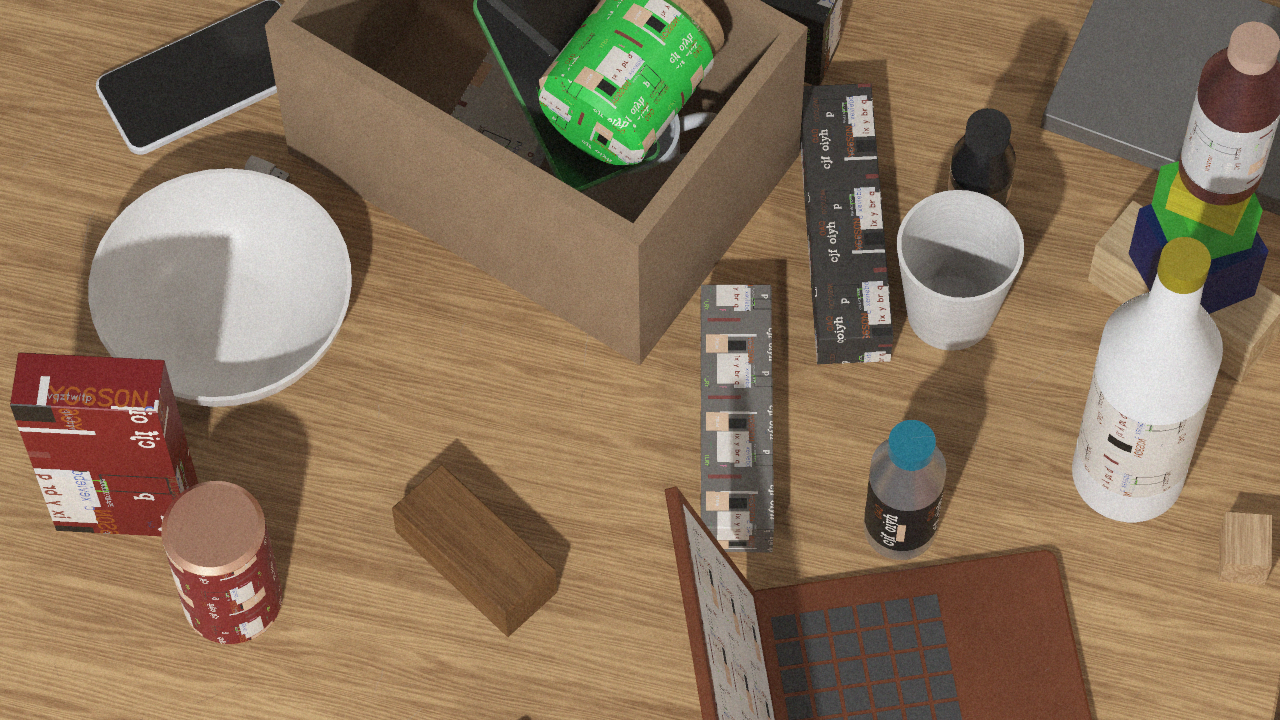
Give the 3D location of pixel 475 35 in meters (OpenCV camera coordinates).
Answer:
(-0.118, -0.233, 2.587)

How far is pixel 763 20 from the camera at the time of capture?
2.40m

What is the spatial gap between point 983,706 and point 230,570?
495 mm

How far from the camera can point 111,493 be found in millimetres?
2356

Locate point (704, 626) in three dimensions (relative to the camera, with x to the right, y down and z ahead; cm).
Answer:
(3.9, 16.2, 218.7)

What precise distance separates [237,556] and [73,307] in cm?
30.4

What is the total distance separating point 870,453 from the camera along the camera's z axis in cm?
243.9

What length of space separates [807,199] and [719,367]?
0.489ft

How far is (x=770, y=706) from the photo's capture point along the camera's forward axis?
7.639ft

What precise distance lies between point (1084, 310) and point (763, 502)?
28.1cm

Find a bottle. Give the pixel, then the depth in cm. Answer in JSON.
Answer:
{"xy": [904, 492], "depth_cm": 231.5}

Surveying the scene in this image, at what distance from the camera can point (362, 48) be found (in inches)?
99.61

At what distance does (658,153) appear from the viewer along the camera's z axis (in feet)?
7.99

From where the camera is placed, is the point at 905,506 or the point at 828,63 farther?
the point at 828,63

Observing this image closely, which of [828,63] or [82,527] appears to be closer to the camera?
[82,527]

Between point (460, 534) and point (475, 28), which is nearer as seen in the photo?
point (460, 534)

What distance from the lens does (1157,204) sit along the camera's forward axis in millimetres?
2379

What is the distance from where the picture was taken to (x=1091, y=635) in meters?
2.38
